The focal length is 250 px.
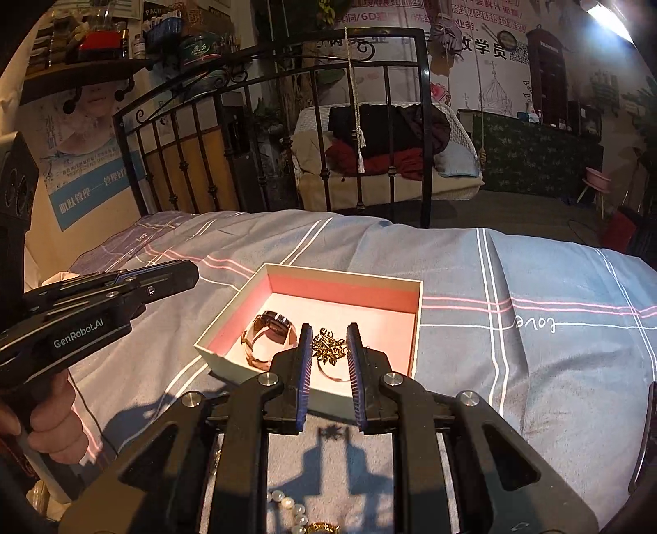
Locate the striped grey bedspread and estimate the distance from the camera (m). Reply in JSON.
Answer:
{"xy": [513, 369], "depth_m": 0.184}

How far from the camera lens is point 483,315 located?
10.23 inches

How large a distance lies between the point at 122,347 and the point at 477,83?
116.21 inches

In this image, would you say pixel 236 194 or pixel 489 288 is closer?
pixel 489 288

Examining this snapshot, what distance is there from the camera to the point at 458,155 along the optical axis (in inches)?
47.82

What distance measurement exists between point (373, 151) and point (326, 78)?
4.081 ft

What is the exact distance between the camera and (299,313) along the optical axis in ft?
1.008

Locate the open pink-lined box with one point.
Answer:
(415, 325)

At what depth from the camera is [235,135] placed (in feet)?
3.974

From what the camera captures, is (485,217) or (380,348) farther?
(485,217)

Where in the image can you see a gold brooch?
(327,348)

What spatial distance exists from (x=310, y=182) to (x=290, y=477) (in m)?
1.312

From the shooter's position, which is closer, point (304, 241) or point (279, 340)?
point (279, 340)

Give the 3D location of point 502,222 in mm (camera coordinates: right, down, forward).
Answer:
(1205, -291, 1415)

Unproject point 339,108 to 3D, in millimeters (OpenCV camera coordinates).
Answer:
(77, -958, 1335)

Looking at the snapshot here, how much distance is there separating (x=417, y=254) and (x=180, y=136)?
0.966 meters

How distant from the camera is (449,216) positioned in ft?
5.081

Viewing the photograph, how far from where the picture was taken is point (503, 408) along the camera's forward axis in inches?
6.30

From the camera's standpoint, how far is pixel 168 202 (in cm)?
94.2

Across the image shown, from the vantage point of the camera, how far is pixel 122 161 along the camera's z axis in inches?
31.94
